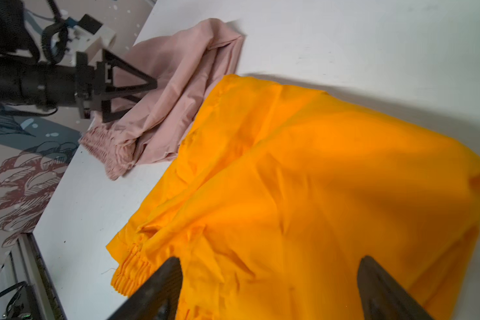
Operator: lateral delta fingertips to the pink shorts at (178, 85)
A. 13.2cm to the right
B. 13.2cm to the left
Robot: B
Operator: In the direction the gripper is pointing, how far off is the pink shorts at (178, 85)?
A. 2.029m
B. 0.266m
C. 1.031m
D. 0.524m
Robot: B
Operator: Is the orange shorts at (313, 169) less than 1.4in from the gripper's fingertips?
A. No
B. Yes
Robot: A
